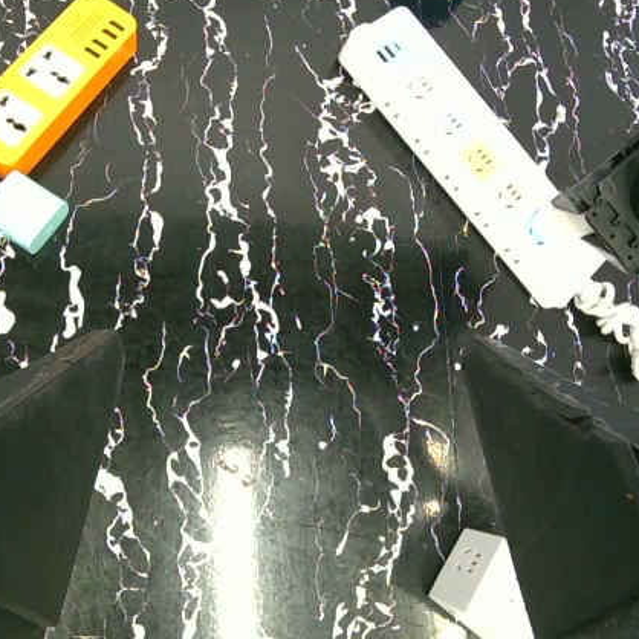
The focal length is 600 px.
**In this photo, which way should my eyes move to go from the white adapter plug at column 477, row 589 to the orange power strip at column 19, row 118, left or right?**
left

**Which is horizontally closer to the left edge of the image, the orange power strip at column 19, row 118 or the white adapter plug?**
the orange power strip

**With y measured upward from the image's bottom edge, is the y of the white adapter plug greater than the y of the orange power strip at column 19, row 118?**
no

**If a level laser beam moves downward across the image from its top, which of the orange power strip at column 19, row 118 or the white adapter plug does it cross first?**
the orange power strip

